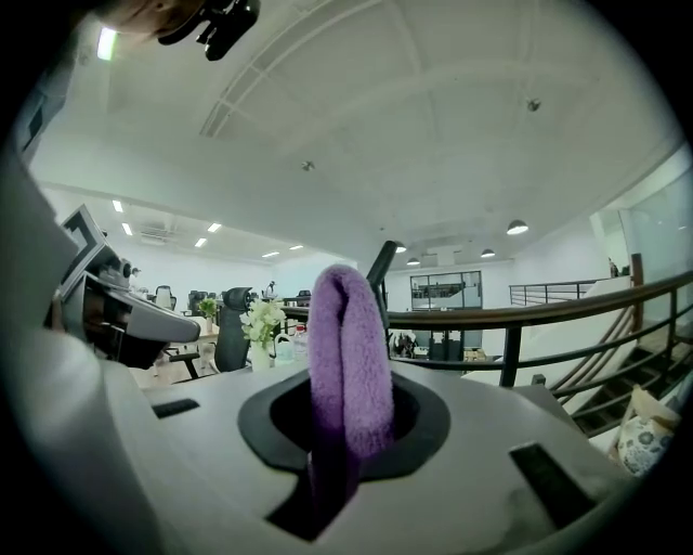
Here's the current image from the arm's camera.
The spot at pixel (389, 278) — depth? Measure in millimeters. 7102 millimeters
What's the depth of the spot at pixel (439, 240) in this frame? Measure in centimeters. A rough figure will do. 522 centimeters
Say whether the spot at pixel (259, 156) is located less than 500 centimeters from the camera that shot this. yes
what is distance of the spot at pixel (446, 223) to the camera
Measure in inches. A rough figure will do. 171 inches
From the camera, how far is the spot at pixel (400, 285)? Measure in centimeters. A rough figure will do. 683 centimeters
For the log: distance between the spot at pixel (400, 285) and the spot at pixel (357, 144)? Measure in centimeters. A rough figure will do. 563 centimeters
